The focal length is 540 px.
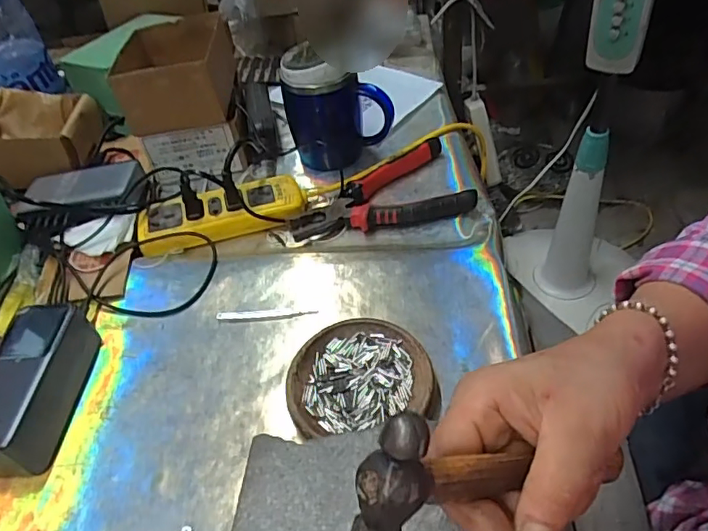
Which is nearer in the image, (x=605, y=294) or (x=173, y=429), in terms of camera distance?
(x=173, y=429)

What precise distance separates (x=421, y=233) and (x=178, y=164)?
0.984ft

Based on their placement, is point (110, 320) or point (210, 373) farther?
point (110, 320)

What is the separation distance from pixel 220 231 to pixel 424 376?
27.8 centimetres

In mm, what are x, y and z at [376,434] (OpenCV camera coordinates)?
(14, 107, 343)

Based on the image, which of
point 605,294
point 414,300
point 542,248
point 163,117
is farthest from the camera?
point 542,248

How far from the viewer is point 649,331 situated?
0.917 feet

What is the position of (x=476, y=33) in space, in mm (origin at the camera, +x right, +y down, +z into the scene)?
(237, -447, 1042)

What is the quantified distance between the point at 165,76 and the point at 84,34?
1585 mm

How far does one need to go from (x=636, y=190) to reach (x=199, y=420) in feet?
4.297

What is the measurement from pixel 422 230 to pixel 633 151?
1049 mm

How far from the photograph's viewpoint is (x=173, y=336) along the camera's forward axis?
486 millimetres

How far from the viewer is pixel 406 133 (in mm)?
695

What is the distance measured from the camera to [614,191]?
1.371 metres

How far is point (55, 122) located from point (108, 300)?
30.7cm

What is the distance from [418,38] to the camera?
82.8 centimetres

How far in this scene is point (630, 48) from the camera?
2.331ft

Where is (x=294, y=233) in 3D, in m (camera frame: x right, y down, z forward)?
(-0.063, -0.033, 0.570)

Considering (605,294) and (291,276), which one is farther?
(605,294)

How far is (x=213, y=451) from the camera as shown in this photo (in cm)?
40.8

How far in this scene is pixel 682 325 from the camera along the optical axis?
1.061 ft

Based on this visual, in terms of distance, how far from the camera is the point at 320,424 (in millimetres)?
400

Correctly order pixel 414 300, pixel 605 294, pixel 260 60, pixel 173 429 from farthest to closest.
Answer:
pixel 605 294
pixel 260 60
pixel 414 300
pixel 173 429
